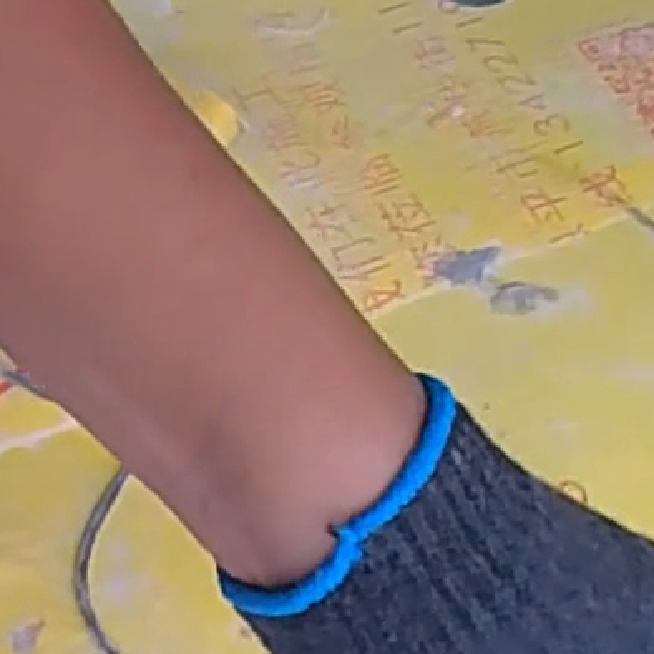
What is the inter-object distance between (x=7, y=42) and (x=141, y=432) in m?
0.081

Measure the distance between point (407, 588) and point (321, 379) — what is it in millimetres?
37

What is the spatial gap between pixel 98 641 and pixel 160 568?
57mm

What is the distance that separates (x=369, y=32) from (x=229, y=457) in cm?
89.0

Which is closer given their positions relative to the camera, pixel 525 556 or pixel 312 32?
pixel 525 556

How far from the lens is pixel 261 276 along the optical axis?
0.217 meters

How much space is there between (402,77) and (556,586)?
2.850 feet

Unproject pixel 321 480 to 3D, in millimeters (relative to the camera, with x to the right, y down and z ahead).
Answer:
(-1, 26, 207)

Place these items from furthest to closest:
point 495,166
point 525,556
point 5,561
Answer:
point 495,166, point 5,561, point 525,556

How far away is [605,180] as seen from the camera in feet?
3.202

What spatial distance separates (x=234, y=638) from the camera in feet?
2.465

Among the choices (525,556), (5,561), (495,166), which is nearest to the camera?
(525,556)

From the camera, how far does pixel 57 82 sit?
8.96 inches

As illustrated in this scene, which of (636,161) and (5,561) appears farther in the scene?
(636,161)

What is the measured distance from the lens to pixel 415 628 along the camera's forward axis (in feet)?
0.662

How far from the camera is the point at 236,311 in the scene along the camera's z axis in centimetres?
21.5

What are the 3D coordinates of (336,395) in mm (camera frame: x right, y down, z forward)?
(2, 12, 209)

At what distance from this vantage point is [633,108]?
1.025m

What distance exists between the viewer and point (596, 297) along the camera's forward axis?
0.930 metres

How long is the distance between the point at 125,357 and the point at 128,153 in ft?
0.126

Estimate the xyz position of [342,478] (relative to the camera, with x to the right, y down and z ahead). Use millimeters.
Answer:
(3, 26, 206)

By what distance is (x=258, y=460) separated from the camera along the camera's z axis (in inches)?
8.34
